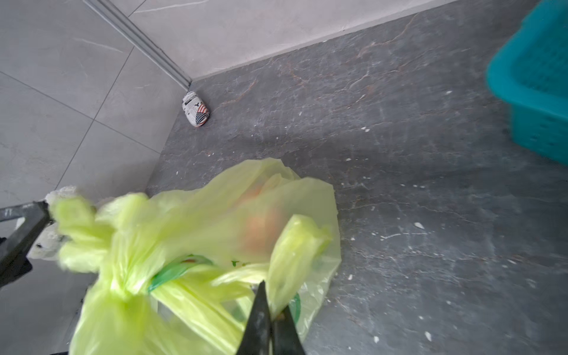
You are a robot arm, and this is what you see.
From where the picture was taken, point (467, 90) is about 26.1 cm away.
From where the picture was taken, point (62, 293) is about 57.4 cm away.
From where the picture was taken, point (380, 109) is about 31.4 cm away.
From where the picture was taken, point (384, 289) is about 23.5 cm away.
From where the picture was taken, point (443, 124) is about 26.2 cm away.
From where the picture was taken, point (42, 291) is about 54.2 cm away.
